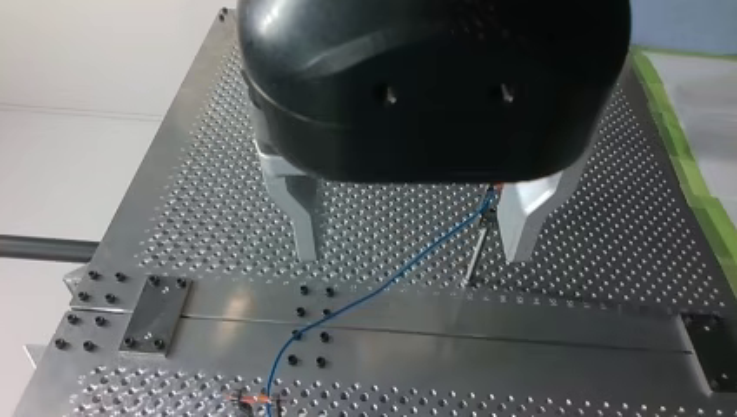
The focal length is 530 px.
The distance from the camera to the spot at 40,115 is 185.0 cm.
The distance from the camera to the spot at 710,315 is 62.9 cm.
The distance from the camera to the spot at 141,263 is 63.0 cm.
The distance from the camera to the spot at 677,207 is 75.7 cm.
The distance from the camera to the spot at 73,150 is 172.5 cm.
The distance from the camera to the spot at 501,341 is 59.1 cm.
